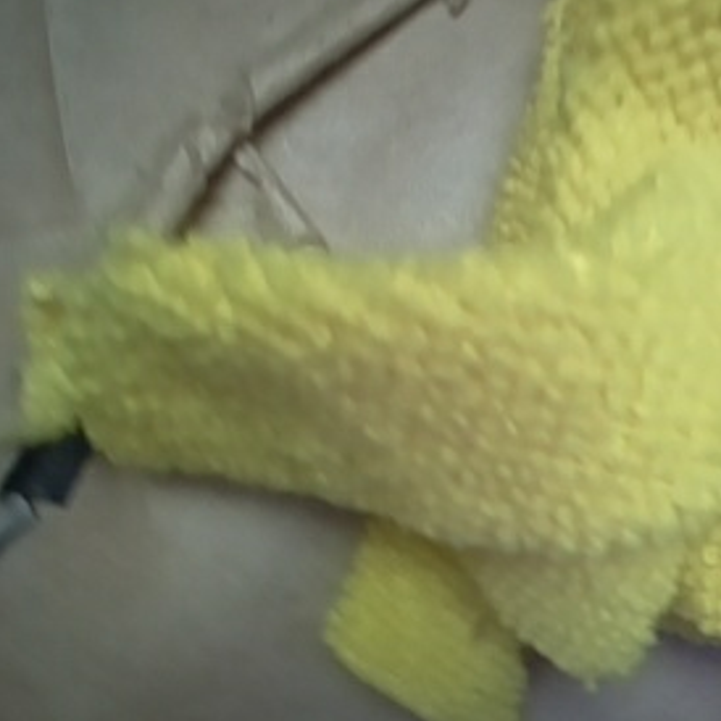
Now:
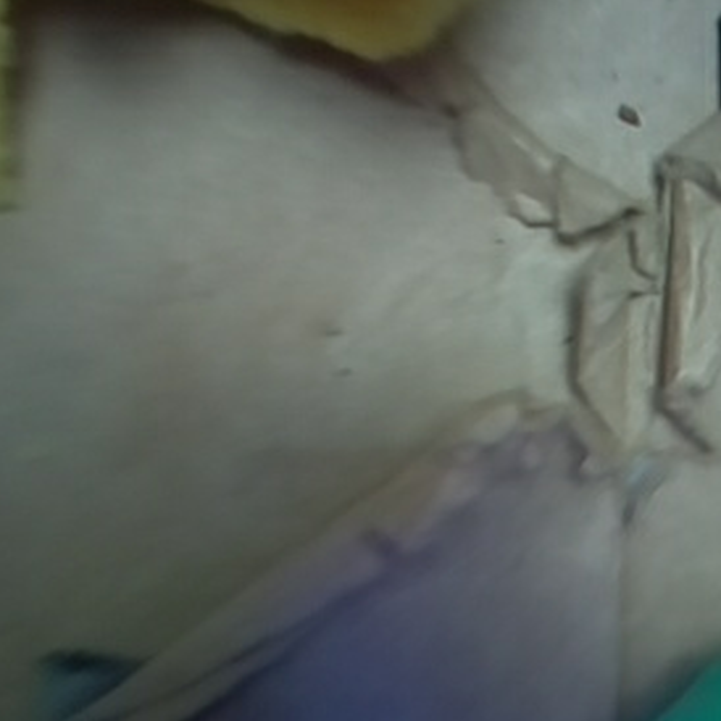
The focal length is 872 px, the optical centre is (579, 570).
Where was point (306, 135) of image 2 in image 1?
[706, 686]
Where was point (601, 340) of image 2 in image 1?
out of view
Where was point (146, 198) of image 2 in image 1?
out of view
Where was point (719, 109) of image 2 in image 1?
out of view
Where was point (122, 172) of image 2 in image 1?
out of view
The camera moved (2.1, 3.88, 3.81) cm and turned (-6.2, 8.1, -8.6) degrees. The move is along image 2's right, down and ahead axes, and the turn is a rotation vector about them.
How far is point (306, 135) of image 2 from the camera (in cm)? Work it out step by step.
Same point in image 1: (706, 686)
Lens distortion: too large to triangulate
Depth ≈ 6.9 cm
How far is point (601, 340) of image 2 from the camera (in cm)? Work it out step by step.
Same point in image 1: out of view, so can't triangulate
Depth ≈ 7.4 cm
